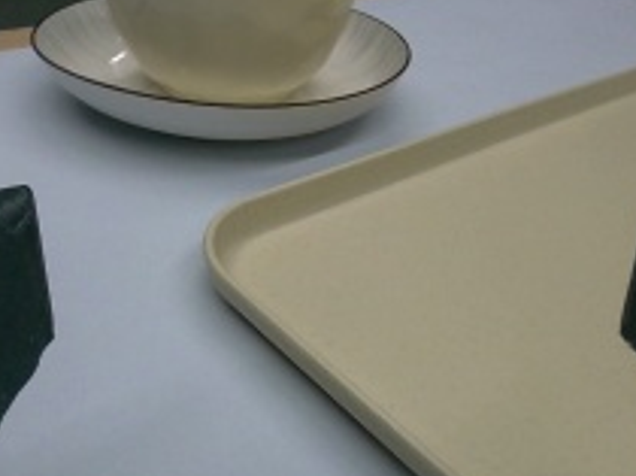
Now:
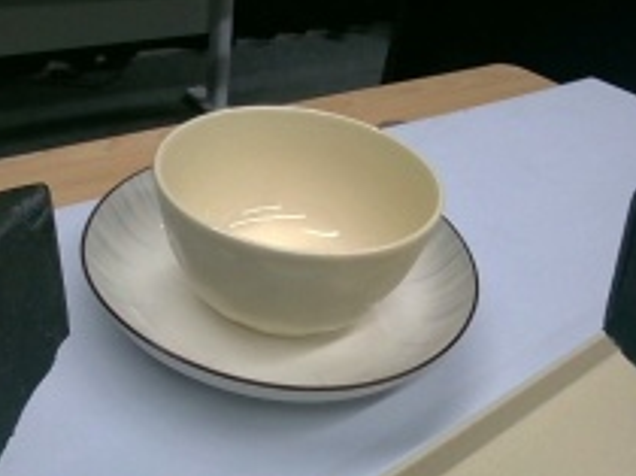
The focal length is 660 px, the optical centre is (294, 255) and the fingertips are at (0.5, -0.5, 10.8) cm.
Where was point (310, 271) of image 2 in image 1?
out of view
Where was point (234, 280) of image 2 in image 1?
[170, 32]
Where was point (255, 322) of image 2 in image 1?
[202, 91]
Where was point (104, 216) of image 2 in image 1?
[56, 26]
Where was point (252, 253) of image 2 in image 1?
out of view
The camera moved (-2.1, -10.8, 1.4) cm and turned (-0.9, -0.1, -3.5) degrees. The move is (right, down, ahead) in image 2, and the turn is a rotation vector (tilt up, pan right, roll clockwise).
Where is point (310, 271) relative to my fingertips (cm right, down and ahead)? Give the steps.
In image 1: out of view, so can't triangulate
Estimated depth ≈ 23.5 cm
Right of the camera = (x − centre x) × depth / focal length = (310 − 294) × 23.5 / 660 = 0.6 cm
Down from the camera = (y − centre y) × depth / focal length = (271 − 255) × 23.5 / 660 = 0.6 cm
Offset = (right, down, depth) − fingertips = (0.6, 0.6, 23.5) − (0.5, -0.5, 10.8) = (0.1, 1.1, 12.7) cm
Is that point where the fingertips would close? no
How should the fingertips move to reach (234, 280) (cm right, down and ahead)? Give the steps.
In image 1: (170, 32)
Lens distortion: small
With the camera's turn undone = (170, 32) rotated by (0.9, 0.1, 3.5) degrees = (185, 13)
Parallax in y = 13 − 280 = -267 px
Pixels from centre = 13 − 255 = -242 px
Depth = (focal length × move down − pixels from centre × move ahead) / parallax = (660 × (-10.8) − (-242) × 1.4) / (-267) = (-7128 − (-338.8)) / (-267) = -6789.2 / (-267) = 25.4 cm
Right of the camera = (x − centre x) × depth / focal length = (234 − 294) × 25.4 / 660 = -2.3 cm
Down from the camera = (y − centre y) × depth / focal length = (280 − 255) × 25.4 / 660 = 1.0 cm
Offset = (right, down, depth) − fingertips = (-2.3, 1.0, 25.4) − (0.5, -0.5, 10.8) = (-2.8, 1.5, 14.6) cm
Is that point where the fingertips would close? no
